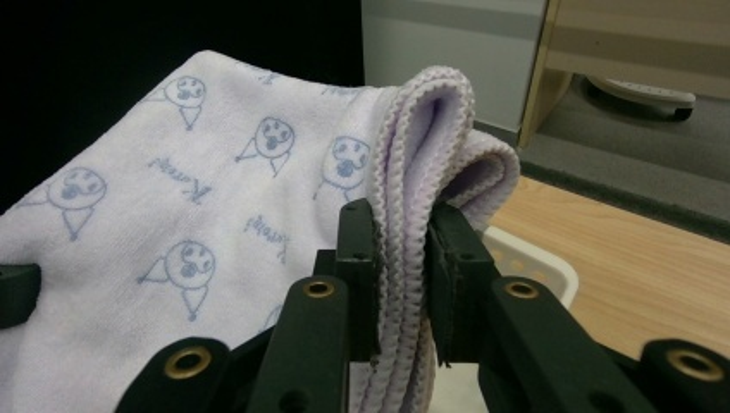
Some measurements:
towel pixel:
(198,233)
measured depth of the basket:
24.4 centimetres
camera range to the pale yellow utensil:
Pale yellow utensil not found
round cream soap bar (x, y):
Not found
